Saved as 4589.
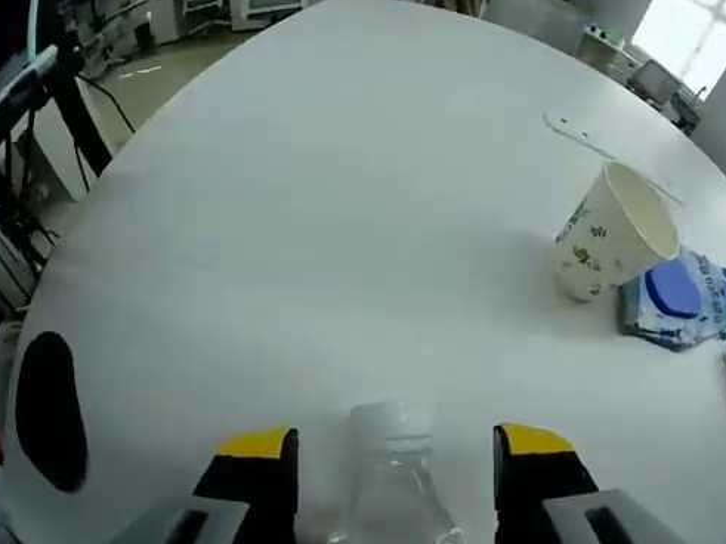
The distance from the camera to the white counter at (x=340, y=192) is twenty-one centimetres.
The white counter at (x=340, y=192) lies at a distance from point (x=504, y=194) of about thirteen centimetres.
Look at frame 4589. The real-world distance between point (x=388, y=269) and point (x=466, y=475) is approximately twelve centimetres.
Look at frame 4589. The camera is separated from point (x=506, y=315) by seventeen centimetres.
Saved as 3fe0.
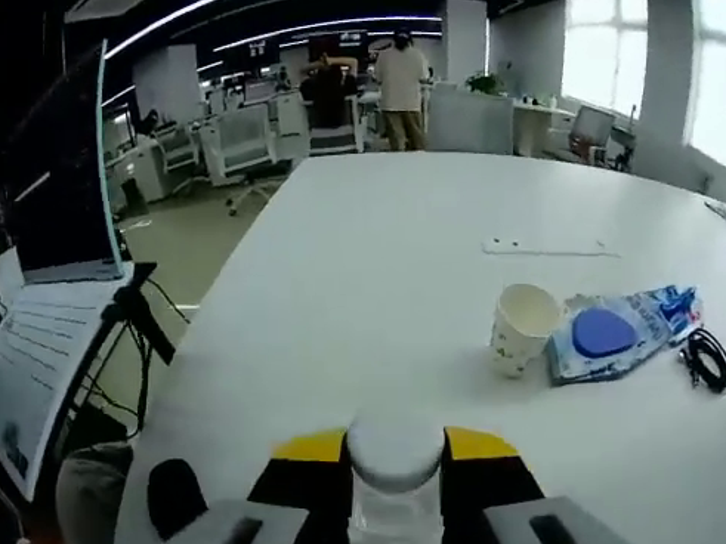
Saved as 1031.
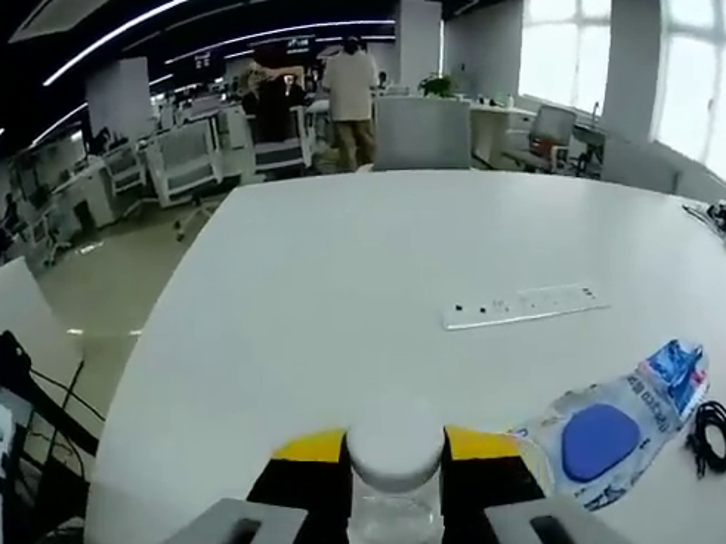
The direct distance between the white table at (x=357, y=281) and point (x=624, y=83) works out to three hundred eleven centimetres.
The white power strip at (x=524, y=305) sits thirty-nine centimetres from the camera.
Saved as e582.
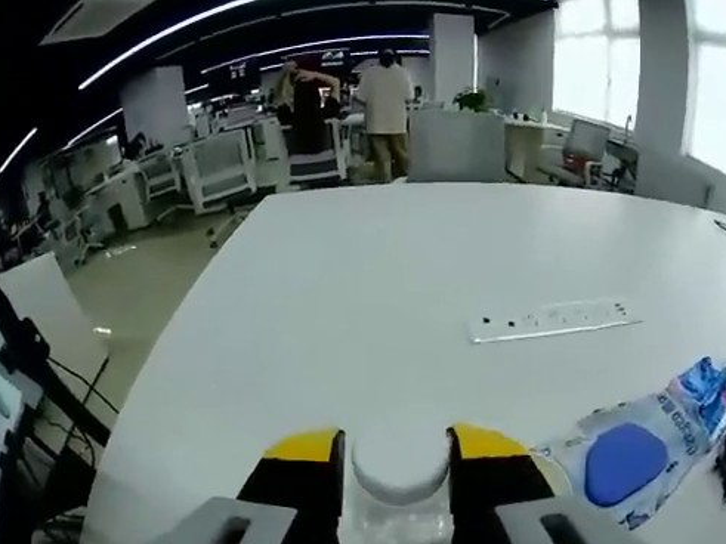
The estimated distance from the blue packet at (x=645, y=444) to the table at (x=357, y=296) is forty centimetres.
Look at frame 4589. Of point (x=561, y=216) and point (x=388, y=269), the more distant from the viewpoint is point (x=561, y=216).
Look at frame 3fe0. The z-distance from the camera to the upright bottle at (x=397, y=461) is eight centimetres.
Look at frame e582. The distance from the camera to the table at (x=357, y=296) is forty-four centimetres.
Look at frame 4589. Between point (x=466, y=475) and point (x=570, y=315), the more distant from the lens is point (x=570, y=315).
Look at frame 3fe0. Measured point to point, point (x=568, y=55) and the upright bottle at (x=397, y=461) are four hundred ninety-six centimetres apart.
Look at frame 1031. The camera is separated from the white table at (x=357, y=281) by forty-five centimetres.
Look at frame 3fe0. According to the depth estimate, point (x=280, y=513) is six centimetres from the camera.
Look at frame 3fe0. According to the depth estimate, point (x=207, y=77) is four hundred eight centimetres from the camera.
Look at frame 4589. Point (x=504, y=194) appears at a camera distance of twenty-two centimetres.
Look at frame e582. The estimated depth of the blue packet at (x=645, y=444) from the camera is seventeen centimetres.
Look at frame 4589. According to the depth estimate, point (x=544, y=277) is nineteen centimetres from the camera.
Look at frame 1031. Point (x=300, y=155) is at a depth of two hundred twenty-three centimetres.
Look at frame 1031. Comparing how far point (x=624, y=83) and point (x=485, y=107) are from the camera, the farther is point (x=485, y=107).
